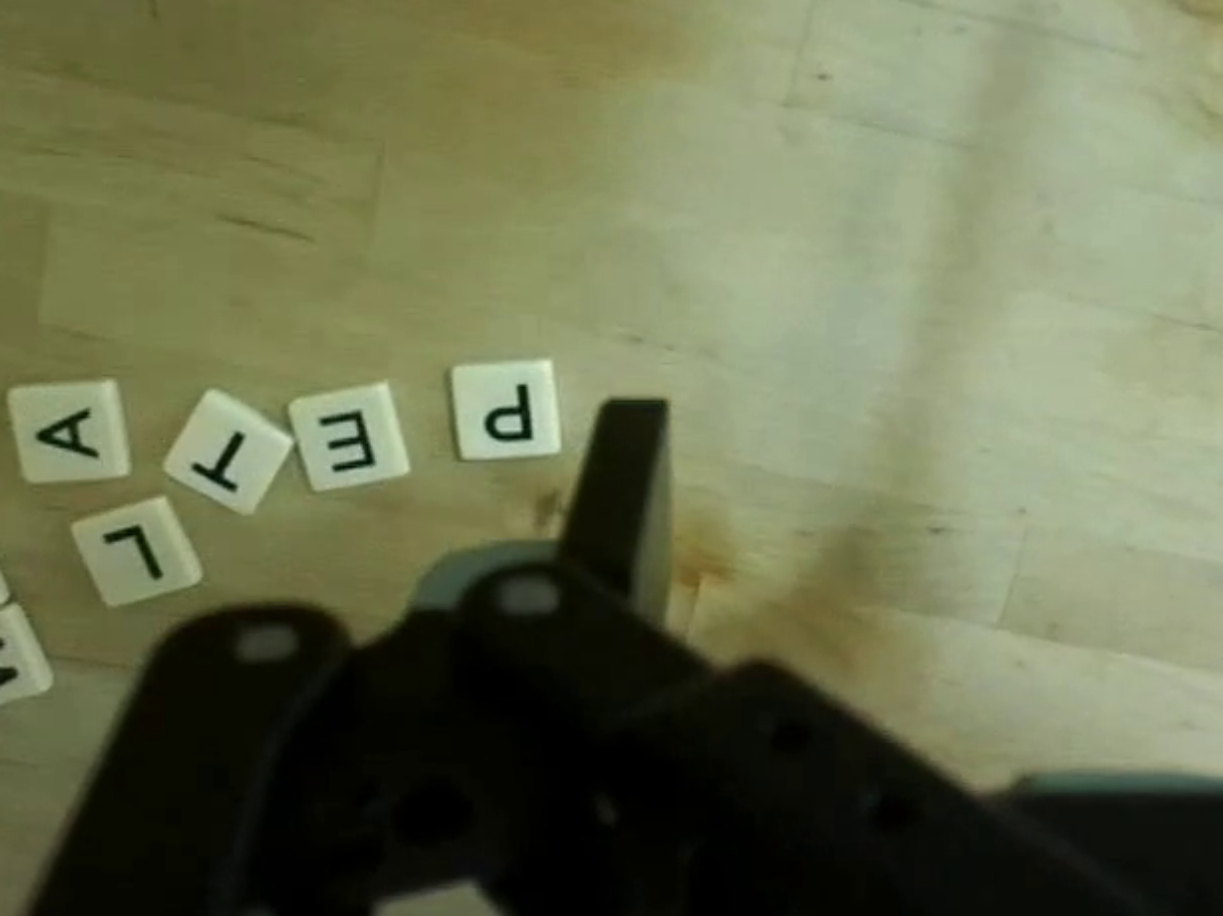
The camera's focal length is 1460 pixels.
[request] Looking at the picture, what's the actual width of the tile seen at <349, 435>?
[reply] I'd say 0.019 m.
